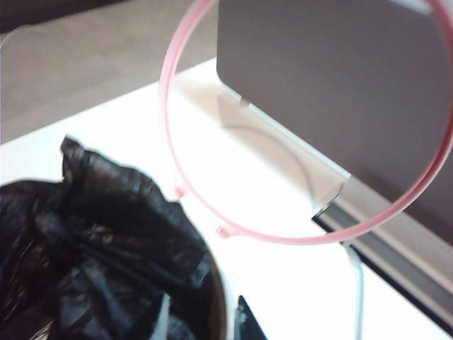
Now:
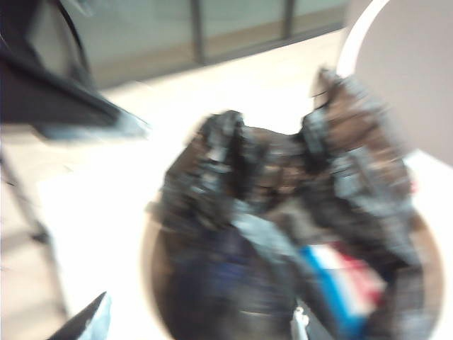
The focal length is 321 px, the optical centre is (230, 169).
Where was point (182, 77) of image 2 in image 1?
[87, 19]
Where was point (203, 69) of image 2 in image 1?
[112, 9]
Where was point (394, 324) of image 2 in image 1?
out of view
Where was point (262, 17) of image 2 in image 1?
out of view
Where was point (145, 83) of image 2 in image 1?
[42, 28]
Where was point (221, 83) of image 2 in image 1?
[134, 26]
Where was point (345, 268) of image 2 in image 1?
out of view
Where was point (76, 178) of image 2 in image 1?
out of view
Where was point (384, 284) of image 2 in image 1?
out of view
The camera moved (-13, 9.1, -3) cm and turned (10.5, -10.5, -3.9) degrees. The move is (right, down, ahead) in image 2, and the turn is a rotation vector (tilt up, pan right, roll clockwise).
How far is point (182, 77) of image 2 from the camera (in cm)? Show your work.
Match in image 1: (87, 19)
Lens distortion: small
Without the rotation = (87, 19) rotated by (-10.5, 10.5, 3.9) degrees = (167, 86)
Shift in x = 167 - 182 = -15 px
Pixels from centre = 167 - 230 = -63 px
Depth = (focal length * move right - pixels from centre * move ahead) / shift = (321 * (-13) - (-63) * (-3)) / (-15) = (-4173 - 189) / (-15) = -4362 / (-15) = 290.8 cm
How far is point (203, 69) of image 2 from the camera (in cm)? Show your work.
Match in image 1: (112, 9)
Lens distortion: small
Without the rotation = (112, 9) rotated by (-10.5, 10.5, 3.9) degrees = (189, 77)
Shift in x = 189 - 203 = -14 px
Pixels from centre = 189 - 230 = -41 px
Depth = (focal length * move right - pixels from centre * move ahead) / shift = (321 * (-13) - (-41) * (-3)) / (-14) = (-4173 - 123) / (-14) = -4296 / (-14) = 306.9 cm
